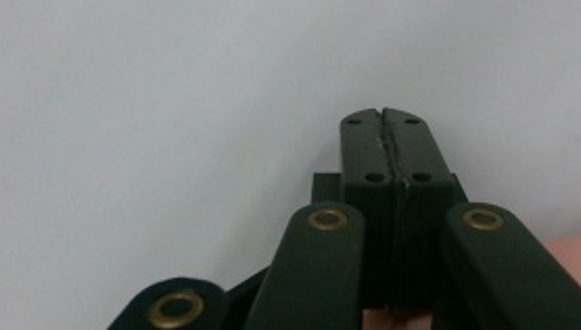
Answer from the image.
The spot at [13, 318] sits 146 mm from the camera.
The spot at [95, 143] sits 147 mm from the camera.
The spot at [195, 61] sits 139 mm from the camera.
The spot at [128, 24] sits 152 mm from the camera.
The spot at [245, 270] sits 120 mm from the camera.
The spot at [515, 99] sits 101 mm from the camera.
